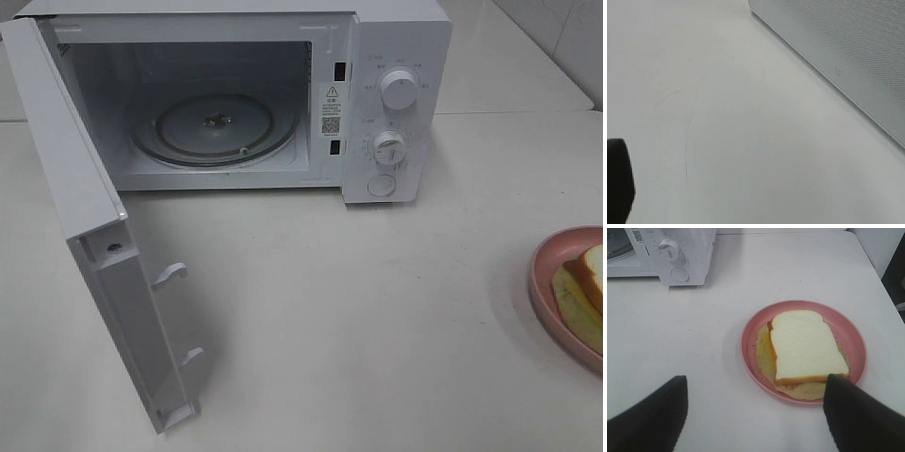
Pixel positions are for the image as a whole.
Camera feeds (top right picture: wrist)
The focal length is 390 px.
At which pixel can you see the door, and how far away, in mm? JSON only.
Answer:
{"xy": [890, 37], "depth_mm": 308}

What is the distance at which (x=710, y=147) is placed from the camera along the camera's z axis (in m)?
0.388

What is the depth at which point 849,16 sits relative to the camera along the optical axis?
338 mm

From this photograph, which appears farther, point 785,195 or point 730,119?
point 730,119

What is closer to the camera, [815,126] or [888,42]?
[888,42]

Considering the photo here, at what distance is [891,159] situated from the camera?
369mm

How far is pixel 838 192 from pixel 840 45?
0.455 ft

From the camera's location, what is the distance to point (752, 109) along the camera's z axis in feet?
1.350

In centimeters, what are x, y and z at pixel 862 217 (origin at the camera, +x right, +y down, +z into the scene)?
(9.2, 9.0, 34.0)

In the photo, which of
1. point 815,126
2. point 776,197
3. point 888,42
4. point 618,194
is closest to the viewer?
point 618,194

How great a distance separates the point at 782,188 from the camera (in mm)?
360

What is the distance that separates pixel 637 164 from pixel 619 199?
273 millimetres

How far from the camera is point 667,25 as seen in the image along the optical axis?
1.622 ft

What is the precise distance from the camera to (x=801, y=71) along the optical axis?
43.9 centimetres

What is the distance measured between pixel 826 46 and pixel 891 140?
114mm

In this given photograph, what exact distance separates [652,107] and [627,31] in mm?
130

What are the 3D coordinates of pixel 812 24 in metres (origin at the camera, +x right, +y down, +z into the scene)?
(0.059, -0.091, 0.394)

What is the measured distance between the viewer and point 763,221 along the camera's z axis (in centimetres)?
34.3
